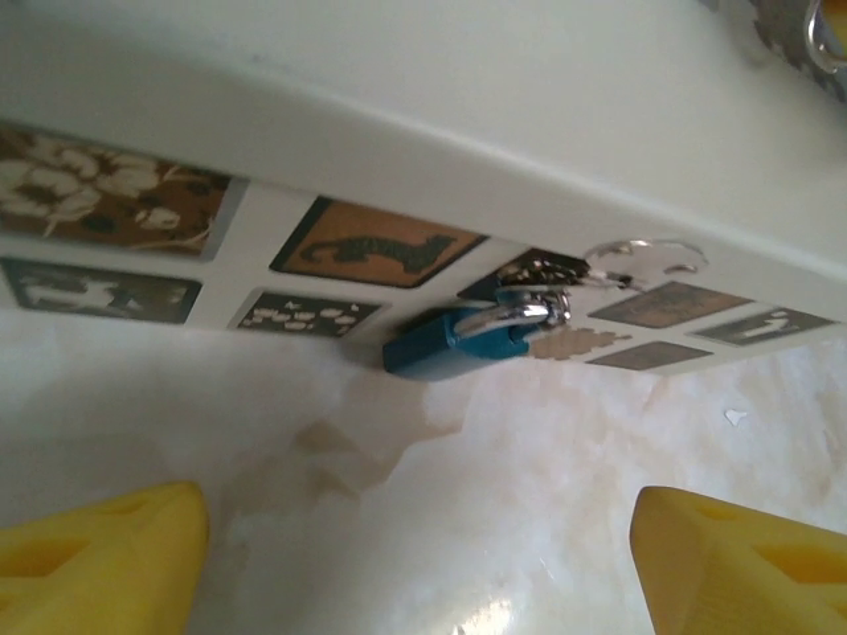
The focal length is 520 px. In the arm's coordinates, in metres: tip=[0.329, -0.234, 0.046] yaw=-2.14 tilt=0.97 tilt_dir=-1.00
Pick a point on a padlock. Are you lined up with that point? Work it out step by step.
Padlock: at (466, 340)
Where the gripper would land, going straight down: (345, 516)
Error right in the picture ≈ 0.009 m
Error up in the picture ≈ 0.033 m
Picture right, in the arm's axes = (cos(yaw), sin(yaw)) = (cos(-2.14), sin(-2.14)) = (-0.539, -0.842)
Picture up, in the arm's axes = (-sin(yaw), cos(yaw)) = (0.842, -0.539)
Move = error right · picture right + error up · picture up = 0.009 · (-0.539, -0.842) + 0.033 · (0.842, -0.539) = (0.023, -0.025) m
New position = tip + move = (0.329, -0.234) + (0.023, -0.025) = (0.352, -0.259) m
Length of the move = √(0.023² + (-0.025)²) = 0.034 m
Lined up (within 0.02 m)? 0.034 ≥ 0.02, so no
